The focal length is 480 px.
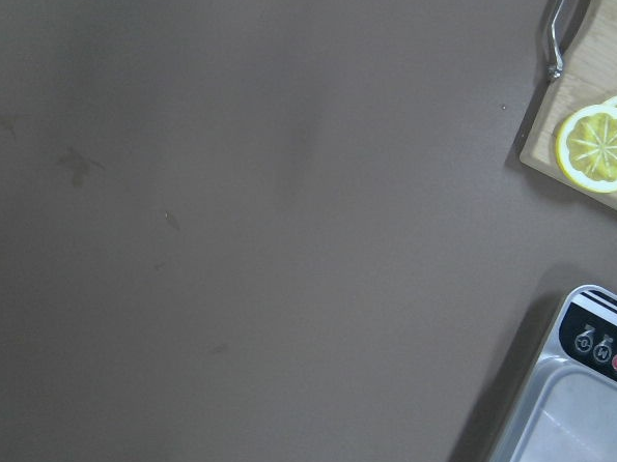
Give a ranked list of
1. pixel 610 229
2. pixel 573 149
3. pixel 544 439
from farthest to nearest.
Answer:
1. pixel 610 229
2. pixel 573 149
3. pixel 544 439

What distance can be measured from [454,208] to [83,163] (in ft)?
0.807

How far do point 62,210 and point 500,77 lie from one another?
1.005 ft

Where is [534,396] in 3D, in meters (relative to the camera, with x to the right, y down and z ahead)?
(0.139, 0.102, 0.296)

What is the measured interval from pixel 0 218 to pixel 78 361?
0.102m

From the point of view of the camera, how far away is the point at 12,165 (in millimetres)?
304

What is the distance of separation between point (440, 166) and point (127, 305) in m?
0.226

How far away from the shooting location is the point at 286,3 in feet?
1.069

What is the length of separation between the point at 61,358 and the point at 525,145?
0.336 metres

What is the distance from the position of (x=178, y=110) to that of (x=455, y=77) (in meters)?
0.189

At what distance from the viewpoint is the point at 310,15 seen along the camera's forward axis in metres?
0.327

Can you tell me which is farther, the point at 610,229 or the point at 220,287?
the point at 610,229

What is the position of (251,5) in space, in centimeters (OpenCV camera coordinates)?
(-3.8, -15.0, 32.3)

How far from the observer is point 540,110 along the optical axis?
0.333 meters

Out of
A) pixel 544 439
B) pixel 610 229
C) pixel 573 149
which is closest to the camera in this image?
pixel 544 439

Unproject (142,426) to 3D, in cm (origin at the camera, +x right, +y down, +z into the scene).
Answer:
(-10.5, 12.4, 30.3)

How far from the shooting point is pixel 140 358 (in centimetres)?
30.5

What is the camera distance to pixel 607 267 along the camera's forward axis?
339 mm

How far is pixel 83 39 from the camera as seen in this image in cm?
31.2

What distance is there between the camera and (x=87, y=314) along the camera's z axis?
0.304m

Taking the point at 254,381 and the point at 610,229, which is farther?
the point at 610,229

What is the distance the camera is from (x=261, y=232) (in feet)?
1.039
